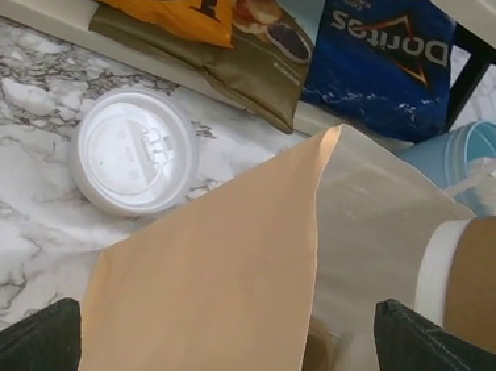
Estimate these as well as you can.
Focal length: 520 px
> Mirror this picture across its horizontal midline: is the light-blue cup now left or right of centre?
Right
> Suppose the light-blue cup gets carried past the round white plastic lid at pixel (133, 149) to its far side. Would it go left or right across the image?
Left
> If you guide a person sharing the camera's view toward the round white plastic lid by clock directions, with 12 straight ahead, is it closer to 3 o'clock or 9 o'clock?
9 o'clock
